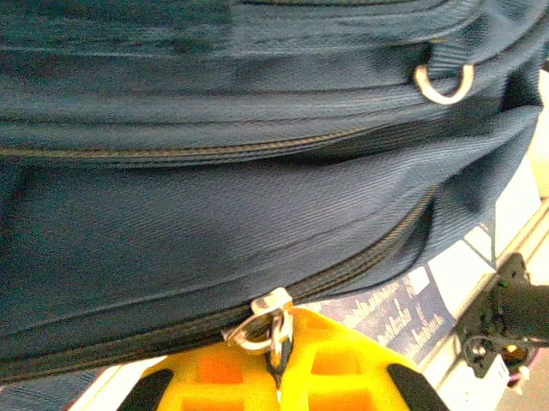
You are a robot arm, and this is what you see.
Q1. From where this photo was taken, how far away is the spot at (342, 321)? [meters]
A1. 0.259 m

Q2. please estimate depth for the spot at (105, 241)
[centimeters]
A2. 6.7 cm

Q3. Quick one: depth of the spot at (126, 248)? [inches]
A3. 2.7 in

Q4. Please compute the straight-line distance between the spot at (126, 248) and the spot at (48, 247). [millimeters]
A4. 15 mm

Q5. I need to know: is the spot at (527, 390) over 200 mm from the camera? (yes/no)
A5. yes

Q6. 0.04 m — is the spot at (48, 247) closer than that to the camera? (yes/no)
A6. no

